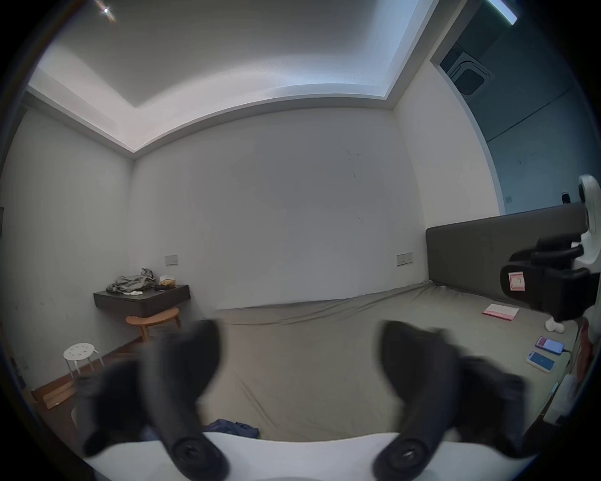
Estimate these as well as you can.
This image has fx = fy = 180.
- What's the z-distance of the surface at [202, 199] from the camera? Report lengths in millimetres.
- 1473 millimetres
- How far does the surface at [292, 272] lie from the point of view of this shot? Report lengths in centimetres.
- 144.8 centimetres
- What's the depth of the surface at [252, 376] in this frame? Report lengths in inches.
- 21.7 inches
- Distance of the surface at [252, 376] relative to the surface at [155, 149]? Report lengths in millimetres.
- 2482 millimetres
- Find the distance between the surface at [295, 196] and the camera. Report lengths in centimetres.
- 146.7 centimetres
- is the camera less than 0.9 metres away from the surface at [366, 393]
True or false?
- true
